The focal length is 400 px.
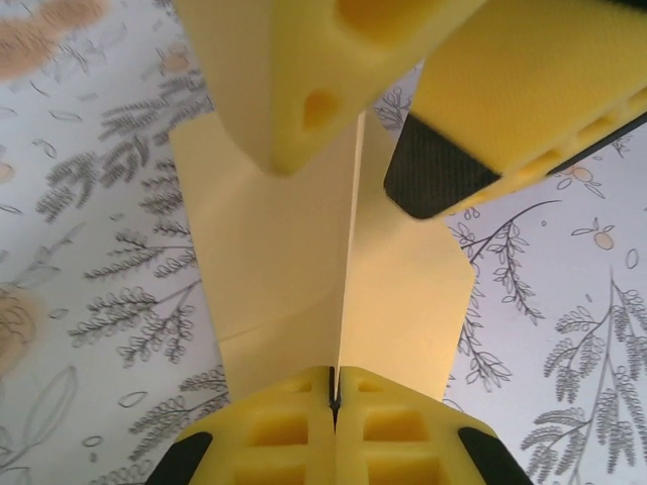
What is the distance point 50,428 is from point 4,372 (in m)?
0.022

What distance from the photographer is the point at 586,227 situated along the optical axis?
16.5 centimetres

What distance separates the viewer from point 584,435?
120 mm

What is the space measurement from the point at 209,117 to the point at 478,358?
0.466 ft

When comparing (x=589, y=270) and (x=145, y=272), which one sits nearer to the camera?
(x=145, y=272)

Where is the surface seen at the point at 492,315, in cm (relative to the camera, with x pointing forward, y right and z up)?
(13.8, 5.8, -2.6)

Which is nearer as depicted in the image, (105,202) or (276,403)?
(276,403)

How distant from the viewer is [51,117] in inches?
6.34

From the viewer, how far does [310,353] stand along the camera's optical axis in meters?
0.121

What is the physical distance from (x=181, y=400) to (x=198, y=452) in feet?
0.195

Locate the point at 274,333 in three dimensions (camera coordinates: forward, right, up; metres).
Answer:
(0.124, -0.016, -0.029)

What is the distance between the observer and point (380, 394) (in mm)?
75

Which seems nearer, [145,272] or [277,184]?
[145,272]

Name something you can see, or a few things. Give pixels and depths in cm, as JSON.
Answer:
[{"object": "folded paper sheet", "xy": [273, 254], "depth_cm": 13.8}]

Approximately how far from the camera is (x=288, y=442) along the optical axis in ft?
0.236

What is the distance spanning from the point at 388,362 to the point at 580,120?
0.276ft

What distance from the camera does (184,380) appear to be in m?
0.114

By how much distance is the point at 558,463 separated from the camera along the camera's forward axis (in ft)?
0.377
